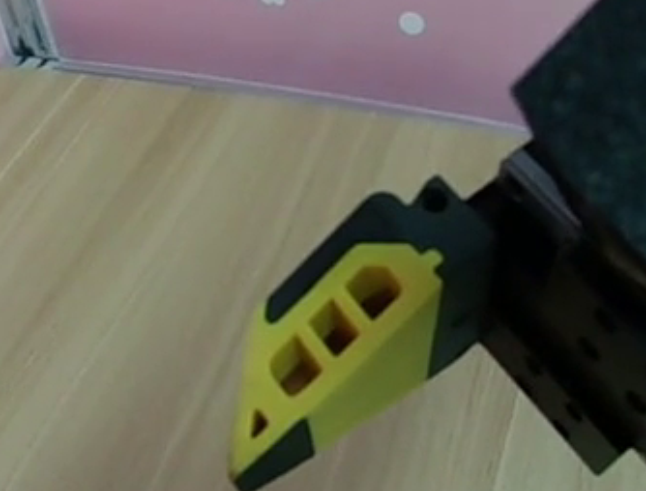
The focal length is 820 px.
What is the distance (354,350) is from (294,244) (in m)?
0.40

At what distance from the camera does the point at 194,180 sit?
0.62m

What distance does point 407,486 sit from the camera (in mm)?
429

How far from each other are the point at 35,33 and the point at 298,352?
76.0 cm

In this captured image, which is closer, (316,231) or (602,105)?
(602,105)

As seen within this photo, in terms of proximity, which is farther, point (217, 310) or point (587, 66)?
point (217, 310)

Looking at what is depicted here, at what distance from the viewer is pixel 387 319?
16.3cm

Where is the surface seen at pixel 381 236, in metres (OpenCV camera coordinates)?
(0.012, -0.002, 0.168)

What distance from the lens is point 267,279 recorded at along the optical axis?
540 mm

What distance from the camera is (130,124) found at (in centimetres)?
67.4

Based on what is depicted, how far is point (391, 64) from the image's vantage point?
0.72 meters

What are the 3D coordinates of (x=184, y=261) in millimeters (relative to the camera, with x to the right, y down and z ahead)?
(-95, 12, 558)

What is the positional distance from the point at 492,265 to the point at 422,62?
0.56 meters

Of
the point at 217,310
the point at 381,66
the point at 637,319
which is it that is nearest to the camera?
the point at 637,319

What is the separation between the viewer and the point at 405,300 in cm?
16.3

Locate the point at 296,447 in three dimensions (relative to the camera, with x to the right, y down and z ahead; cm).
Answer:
(-0.5, 4.3, 16.9)

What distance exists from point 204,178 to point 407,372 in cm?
46.3

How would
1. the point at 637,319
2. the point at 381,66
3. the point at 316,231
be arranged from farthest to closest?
the point at 381,66 → the point at 316,231 → the point at 637,319

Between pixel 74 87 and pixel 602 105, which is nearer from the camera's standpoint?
pixel 602 105

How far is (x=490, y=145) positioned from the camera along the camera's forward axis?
617 mm

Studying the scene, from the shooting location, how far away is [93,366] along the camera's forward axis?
0.50 metres

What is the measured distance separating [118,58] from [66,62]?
6.6 centimetres

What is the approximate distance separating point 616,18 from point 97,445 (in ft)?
1.42
